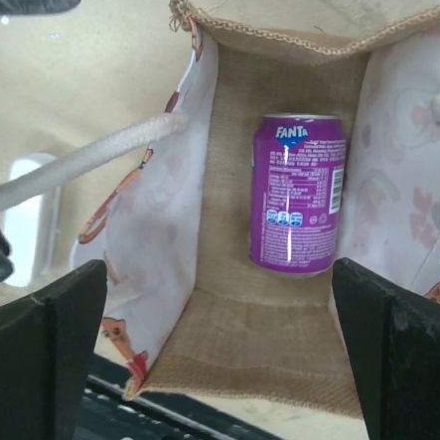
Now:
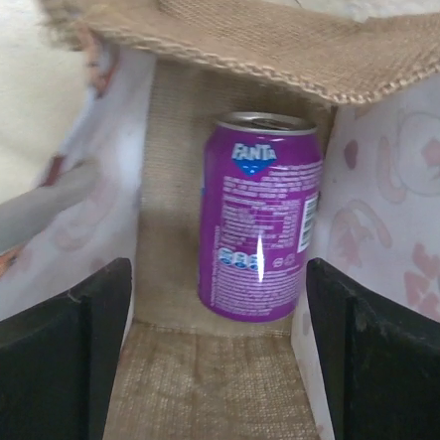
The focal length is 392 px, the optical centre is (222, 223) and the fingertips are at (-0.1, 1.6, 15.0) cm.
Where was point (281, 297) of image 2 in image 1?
[317, 251]
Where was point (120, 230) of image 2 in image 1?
[189, 205]
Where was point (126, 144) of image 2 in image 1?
[194, 138]
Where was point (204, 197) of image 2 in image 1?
[254, 173]
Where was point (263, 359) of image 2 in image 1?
[304, 317]
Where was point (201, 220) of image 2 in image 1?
[251, 192]
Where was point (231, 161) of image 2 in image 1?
[275, 140]
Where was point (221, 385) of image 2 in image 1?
[269, 331]
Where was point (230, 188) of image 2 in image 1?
[274, 160]
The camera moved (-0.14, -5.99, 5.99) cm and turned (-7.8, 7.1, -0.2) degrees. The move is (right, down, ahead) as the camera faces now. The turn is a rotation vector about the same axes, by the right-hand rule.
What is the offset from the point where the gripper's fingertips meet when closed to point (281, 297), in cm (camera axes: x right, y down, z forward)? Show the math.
Match in image 1: (317, 251)
Lens distortion: small
Without the rotation = (317, 251) rotated by (7.8, -7.1, 0.2) degrees = (267, 198)
Parallax in y = 198 - 297 = -99 px
Pixels from centre = 198 - 223 = -25 px
Depth = (focal length * move down - pixels from centre * move ahead) / parallax = (392 * (-5.99) - (-25) * 5.99) / (-99) = (-2348.08 - (-149.75)) / (-99) = -2198.33 / (-99) = 22.2 cm
Right of the camera = (x - centre x) * depth / focal length = (281 - 222) * 22.2 / 392 = 3.3 cm
Down from the camera = (y - centre y) * depth / focal length = (297 - 223) * 22.2 / 392 = 4.2 cm
Offset = (right, down, depth) - fingertips = (3.3, 4.2, 22.2) - (-0.1, 1.6, 15.0) = (3.4, 2.6, 7.2) cm
Would the fingertips close on that exact spot? no
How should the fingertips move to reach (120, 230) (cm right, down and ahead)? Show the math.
Match in image 1: (189, 205)
Lens distortion: small
Without the rotation = (189, 205) rotated by (7.8, -7.1, 0.2) degrees = (138, 150)
Parallax in y = 150 - 230 = -80 px
Pixels from centre = 150 - 223 = -73 px
Depth = (focal length * move down - pixels from centre * move ahead) / parallax = (392 * (-5.99) - (-73) * 5.99) / (-80) = (-2348.08 - (-437.27)) / (-80) = -1910.81 / (-80) = 23.9 cm
Right of the camera = (x - centre x) * depth / focal length = (120 - 222) * 23.9 / 392 = -6.2 cm
Down from the camera = (y - centre y) * depth / focal length = (230 - 223) * 23.9 / 392 = 0.4 cm
Offset = (right, down, depth) - fingertips = (-6.2, 0.4, 23.9) - (-0.1, 1.6, 15.0) = (-6.1, -1.2, 8.9) cm
Would the fingertips close on that exact spot? no
